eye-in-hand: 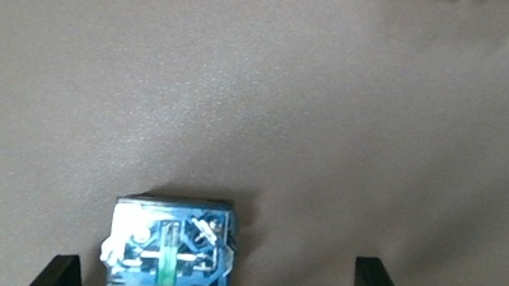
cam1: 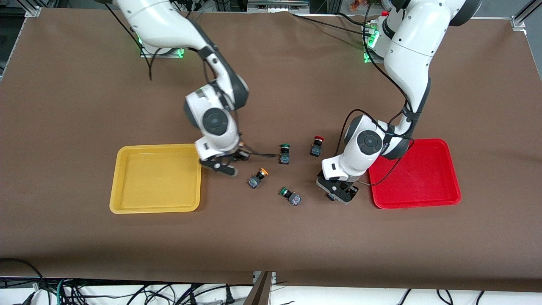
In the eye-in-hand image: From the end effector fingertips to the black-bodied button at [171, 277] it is 0.035 m.
